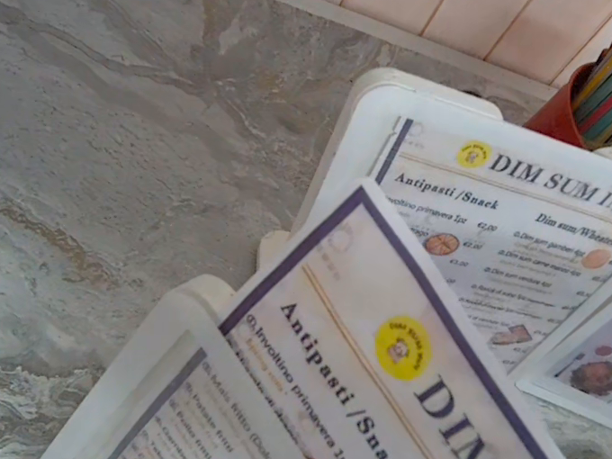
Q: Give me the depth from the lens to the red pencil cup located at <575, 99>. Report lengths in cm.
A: 39.2 centimetres.
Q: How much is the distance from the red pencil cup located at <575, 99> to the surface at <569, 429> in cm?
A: 22.3 centimetres.
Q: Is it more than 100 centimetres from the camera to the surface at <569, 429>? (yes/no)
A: No.
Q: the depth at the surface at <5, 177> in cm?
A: 37.3 centimetres.
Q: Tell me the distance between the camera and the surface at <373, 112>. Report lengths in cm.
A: 21.2 centimetres.
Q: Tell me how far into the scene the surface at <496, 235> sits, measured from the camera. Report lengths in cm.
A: 25.6 centimetres.
